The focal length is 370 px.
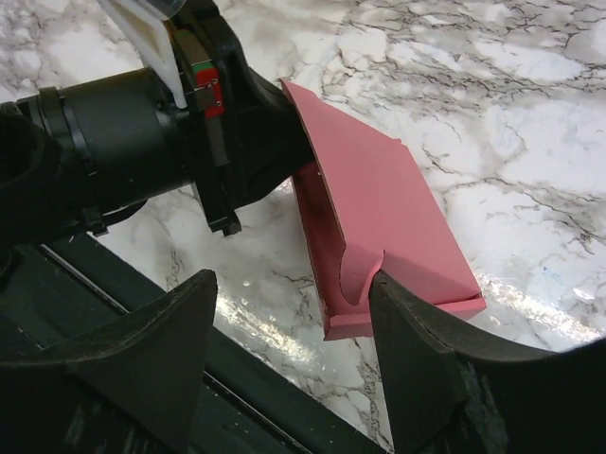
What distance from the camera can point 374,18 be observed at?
307 millimetres

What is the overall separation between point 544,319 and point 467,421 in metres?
0.218

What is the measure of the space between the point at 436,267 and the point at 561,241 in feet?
0.404

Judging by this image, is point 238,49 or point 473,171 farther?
point 473,171

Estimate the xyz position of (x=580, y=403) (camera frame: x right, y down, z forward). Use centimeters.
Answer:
(2.9, 1.8, 3.9)

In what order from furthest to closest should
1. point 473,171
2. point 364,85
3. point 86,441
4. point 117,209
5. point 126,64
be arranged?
point 126,64 > point 364,85 > point 473,171 > point 117,209 > point 86,441

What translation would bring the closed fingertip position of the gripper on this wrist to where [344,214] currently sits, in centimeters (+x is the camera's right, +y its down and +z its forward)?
(2.2, -2.6, 0.2)

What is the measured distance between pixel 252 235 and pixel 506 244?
18.3 centimetres

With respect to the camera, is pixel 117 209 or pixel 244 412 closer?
pixel 117 209

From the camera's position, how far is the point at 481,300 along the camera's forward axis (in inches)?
7.60

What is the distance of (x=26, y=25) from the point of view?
0.404 metres

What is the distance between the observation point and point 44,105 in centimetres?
14.5

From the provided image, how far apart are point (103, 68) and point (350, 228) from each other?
1.136 ft

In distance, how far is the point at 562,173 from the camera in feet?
0.822

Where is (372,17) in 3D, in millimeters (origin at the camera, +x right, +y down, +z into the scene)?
(56, -176, 307)

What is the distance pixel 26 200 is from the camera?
139 mm

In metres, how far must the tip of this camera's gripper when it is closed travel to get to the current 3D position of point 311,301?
0.129

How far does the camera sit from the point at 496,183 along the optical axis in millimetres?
259

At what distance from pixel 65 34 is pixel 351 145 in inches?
14.80

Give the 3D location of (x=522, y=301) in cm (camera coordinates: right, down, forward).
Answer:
(14.2, 4.7, 24.1)

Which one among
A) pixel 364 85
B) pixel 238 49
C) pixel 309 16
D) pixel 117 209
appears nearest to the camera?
pixel 238 49

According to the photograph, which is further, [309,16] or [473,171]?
[309,16]

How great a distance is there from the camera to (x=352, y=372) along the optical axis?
0.843 ft

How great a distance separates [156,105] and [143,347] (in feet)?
0.355

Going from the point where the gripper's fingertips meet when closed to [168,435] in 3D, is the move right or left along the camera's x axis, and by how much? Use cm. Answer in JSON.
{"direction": "left", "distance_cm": 3.0}

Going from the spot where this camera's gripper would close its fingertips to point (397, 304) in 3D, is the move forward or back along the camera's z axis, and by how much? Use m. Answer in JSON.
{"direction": "back", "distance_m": 0.046}

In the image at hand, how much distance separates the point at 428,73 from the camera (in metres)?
0.286
